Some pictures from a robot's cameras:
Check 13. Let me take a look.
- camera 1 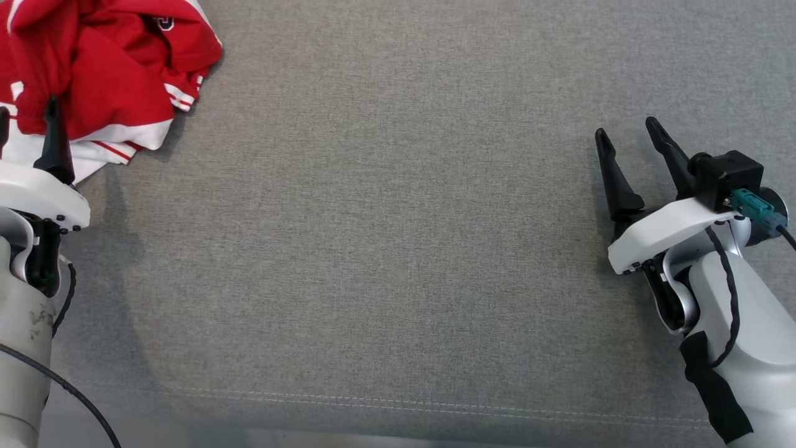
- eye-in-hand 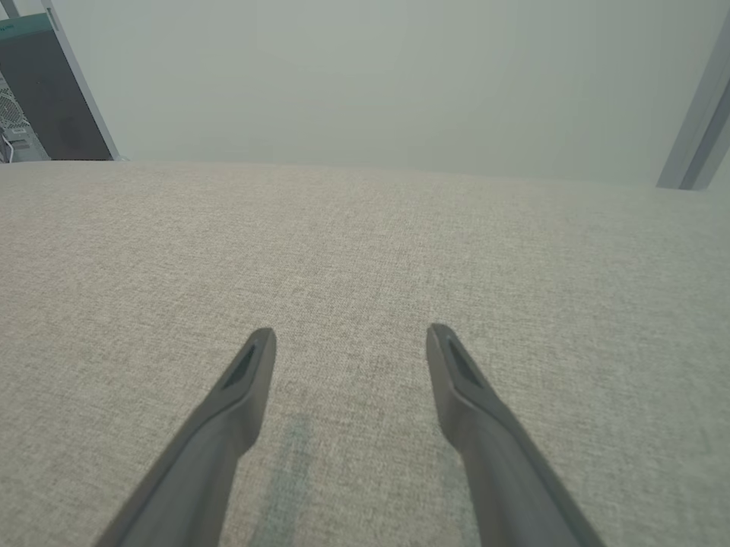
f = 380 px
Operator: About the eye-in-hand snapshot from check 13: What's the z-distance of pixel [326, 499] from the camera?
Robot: 10.6 centimeters.
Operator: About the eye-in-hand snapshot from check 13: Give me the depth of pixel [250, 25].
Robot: 51.3 centimeters.
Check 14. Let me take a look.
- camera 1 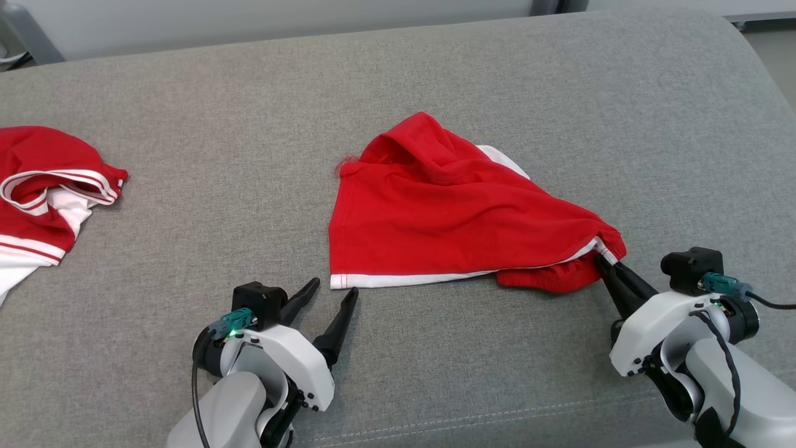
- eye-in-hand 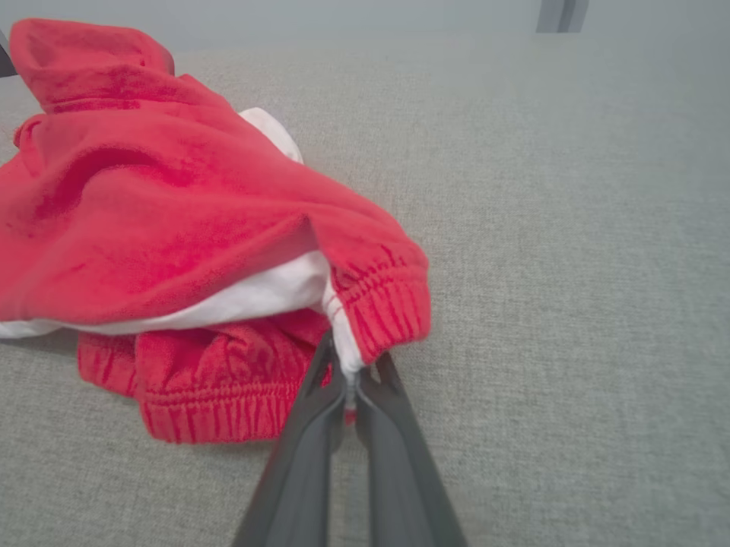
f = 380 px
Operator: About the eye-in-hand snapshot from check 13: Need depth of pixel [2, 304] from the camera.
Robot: 17.8 centimeters.
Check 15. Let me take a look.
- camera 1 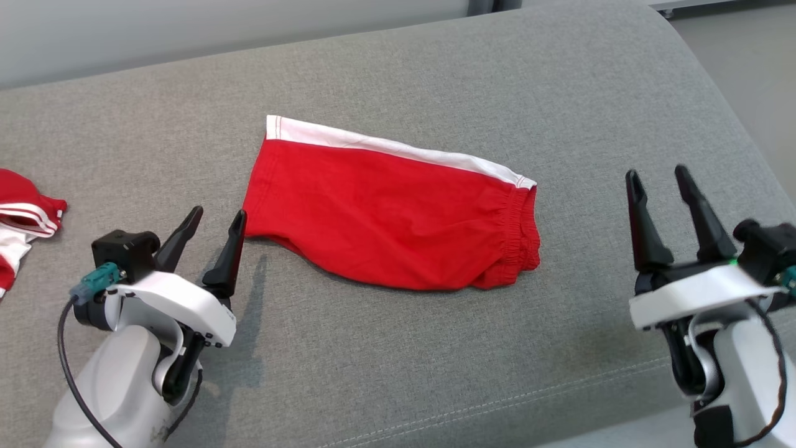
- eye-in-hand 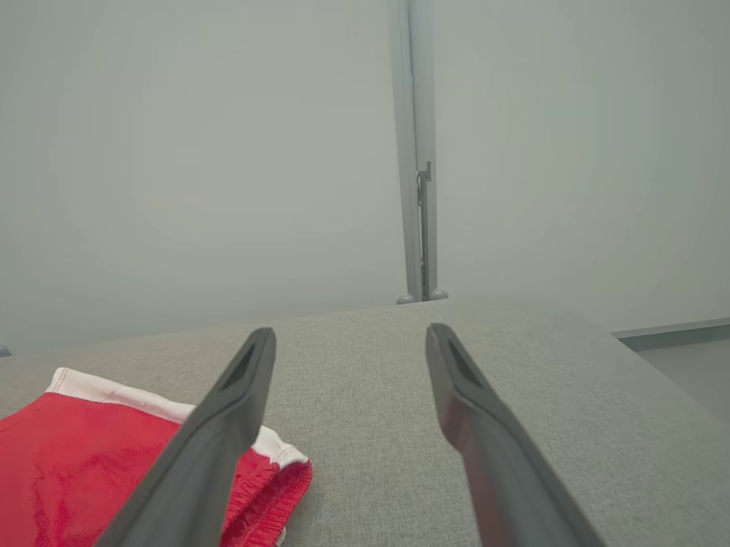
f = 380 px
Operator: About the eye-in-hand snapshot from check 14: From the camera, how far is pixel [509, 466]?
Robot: 11.6 centimeters.
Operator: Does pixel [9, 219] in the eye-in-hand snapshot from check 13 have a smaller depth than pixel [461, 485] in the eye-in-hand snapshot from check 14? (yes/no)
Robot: No.
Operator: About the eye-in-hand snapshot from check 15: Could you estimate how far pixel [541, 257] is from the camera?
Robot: 79.5 centimeters.
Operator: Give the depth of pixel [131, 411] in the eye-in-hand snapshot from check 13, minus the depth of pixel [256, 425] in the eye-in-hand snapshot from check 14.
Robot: 2.5 centimeters.
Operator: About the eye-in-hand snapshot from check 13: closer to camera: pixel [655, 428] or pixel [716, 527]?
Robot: Pixel [716, 527].
